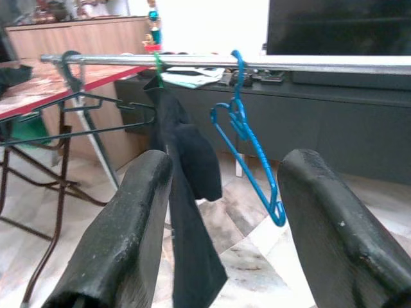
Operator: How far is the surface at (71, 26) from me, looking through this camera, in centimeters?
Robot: 112.5 centimeters.
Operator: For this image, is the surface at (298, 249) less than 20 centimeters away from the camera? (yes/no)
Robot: Yes.
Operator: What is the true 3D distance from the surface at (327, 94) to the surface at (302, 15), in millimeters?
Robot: 364 millimeters.
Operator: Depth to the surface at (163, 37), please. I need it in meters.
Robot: 1.509 meters.
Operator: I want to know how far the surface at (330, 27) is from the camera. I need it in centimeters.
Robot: 100.6 centimeters.
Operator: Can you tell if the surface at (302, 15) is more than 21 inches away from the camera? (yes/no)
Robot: Yes.
